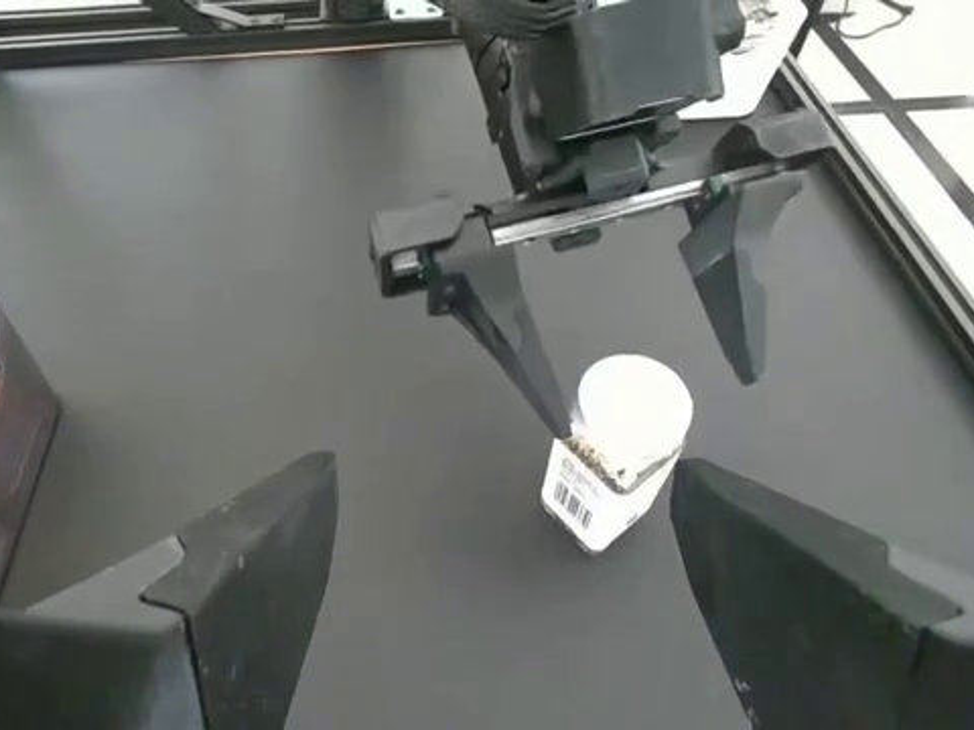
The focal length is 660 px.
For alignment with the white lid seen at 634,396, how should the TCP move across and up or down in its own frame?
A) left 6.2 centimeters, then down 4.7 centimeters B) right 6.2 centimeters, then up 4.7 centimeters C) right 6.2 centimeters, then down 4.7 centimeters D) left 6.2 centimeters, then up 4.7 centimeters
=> C
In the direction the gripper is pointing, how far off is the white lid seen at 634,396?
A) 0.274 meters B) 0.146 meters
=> B
